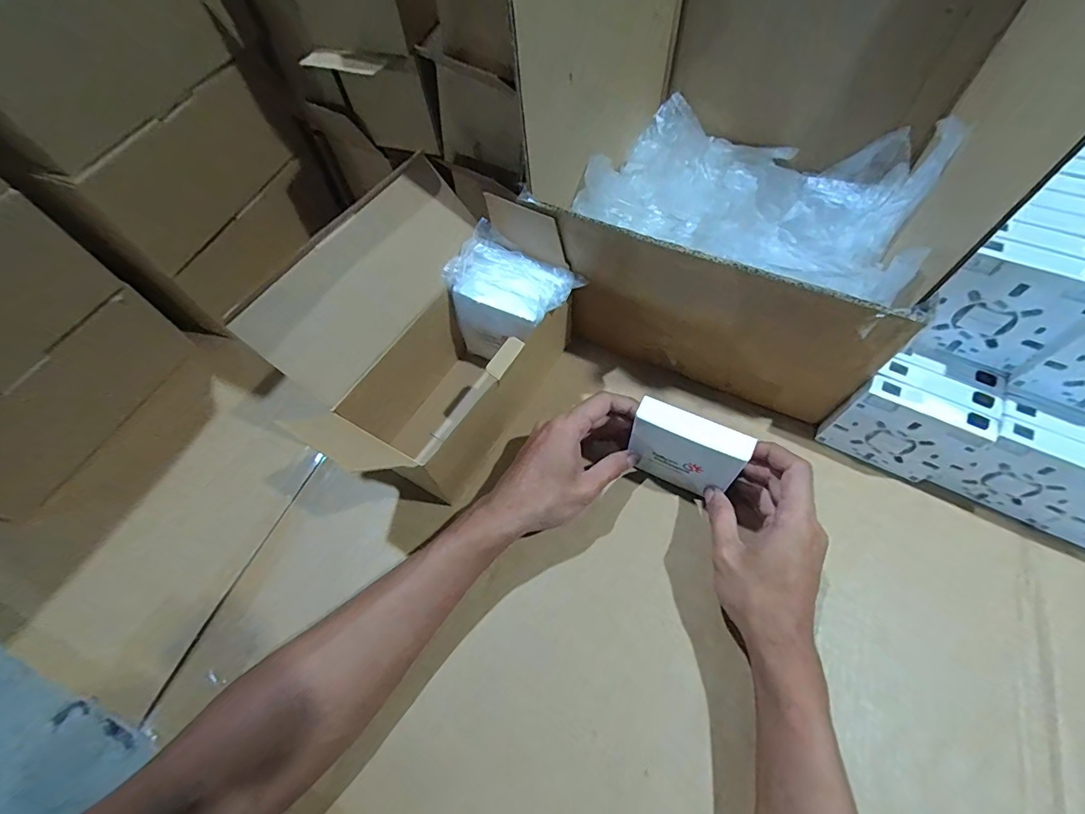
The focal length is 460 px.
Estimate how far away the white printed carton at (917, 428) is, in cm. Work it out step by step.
Opposite edges: (835, 410), (973, 462)
Real size ≈ 12.0 cm
Size in pixels = √((973 - 835)² + (462 - 410)²) = 147 px
Distance from the camera = focal length × real size / size in pixels = 460 × 12.0 / 147 = 37.6 cm
